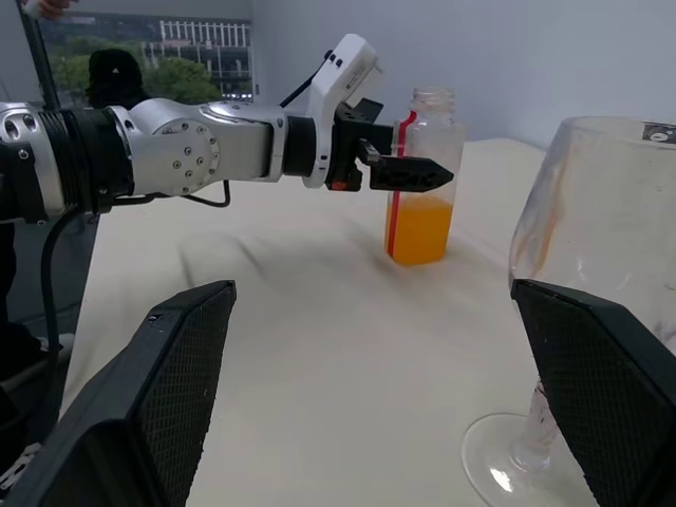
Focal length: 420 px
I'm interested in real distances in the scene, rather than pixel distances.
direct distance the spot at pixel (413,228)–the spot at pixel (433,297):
2.8 inches
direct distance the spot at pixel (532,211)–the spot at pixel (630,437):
4.3 inches
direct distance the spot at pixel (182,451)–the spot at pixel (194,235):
15.8 inches
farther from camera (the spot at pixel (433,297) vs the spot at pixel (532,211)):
The spot at pixel (433,297)
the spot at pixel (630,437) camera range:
2.5 inches
